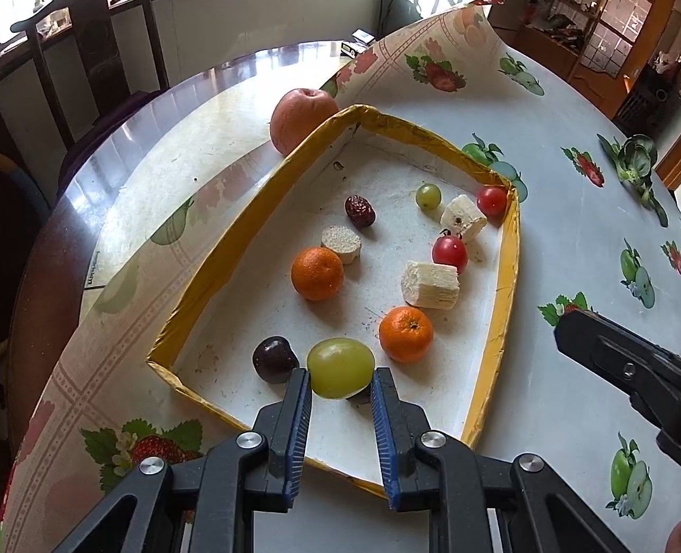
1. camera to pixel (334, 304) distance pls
22.5 cm.
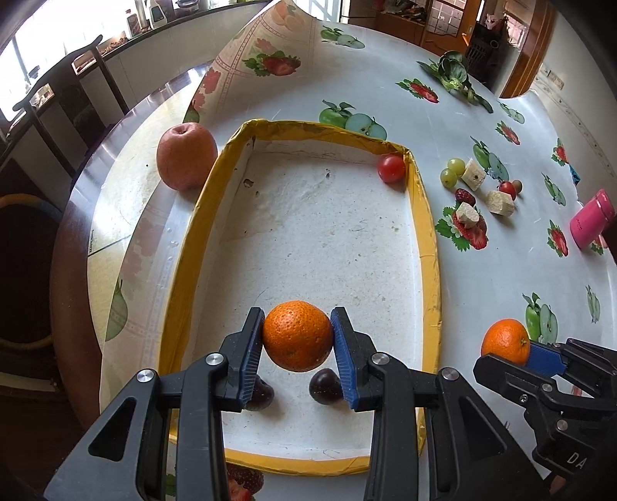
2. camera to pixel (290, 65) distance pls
29.8 cm.
